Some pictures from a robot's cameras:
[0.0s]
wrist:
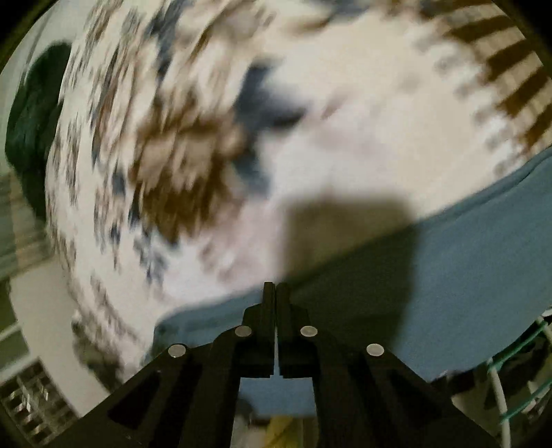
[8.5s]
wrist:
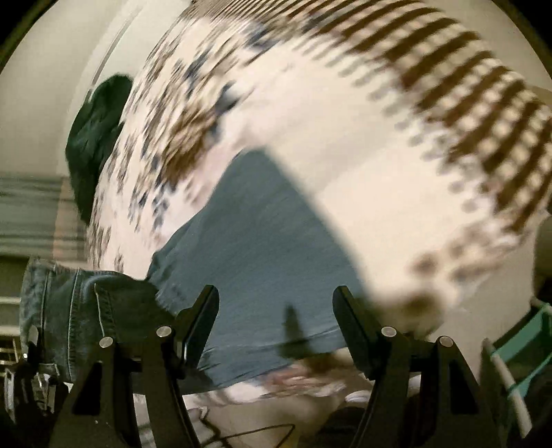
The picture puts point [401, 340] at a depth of 6cm.
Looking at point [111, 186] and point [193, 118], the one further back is point [111, 186].
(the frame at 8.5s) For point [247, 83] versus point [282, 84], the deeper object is point [247, 83].
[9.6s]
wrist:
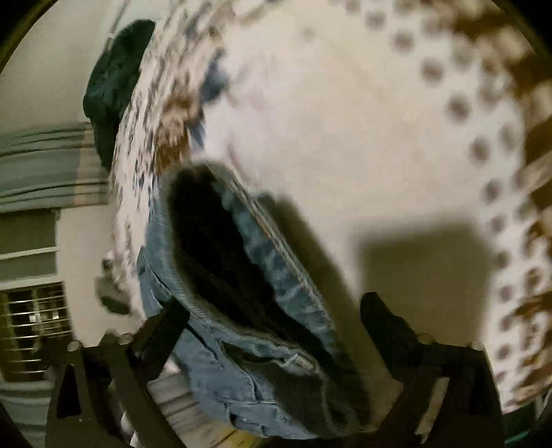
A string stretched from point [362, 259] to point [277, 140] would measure 8cm.
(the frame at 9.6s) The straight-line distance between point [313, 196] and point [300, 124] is 4cm.
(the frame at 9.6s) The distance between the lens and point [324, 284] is 11cm.
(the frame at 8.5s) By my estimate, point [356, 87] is 16cm from the camera.
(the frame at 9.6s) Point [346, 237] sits 10cm from the camera.
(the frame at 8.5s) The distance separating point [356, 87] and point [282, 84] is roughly 9cm.
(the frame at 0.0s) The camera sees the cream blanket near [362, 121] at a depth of 11cm.
